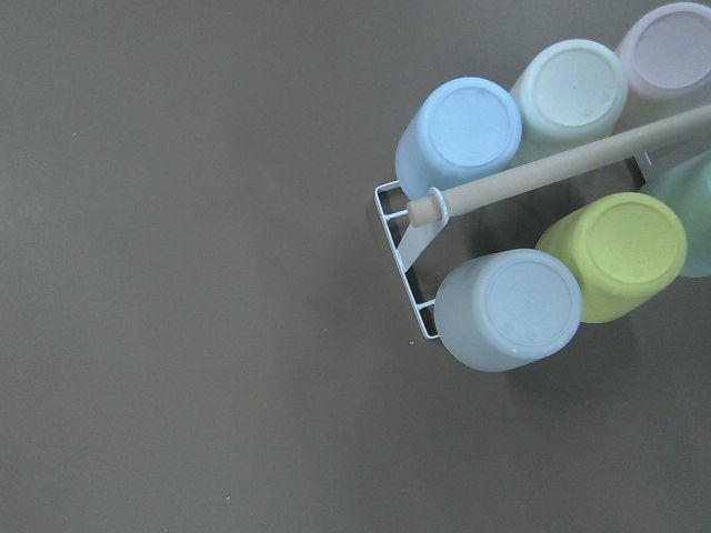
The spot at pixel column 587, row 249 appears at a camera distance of 27.4 cm.
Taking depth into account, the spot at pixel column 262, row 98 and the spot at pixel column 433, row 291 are 22.2 cm apart.
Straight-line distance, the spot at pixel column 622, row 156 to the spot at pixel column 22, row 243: 44.1 cm.
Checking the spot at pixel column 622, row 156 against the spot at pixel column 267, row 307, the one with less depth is the spot at pixel column 622, row 156.
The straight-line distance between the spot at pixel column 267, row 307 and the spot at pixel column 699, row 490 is 36.8 cm.
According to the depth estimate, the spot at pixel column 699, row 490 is 40.0 cm from the camera.
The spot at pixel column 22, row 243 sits 42.3 cm from the camera.
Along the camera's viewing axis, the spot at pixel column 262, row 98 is 44.8 cm out.
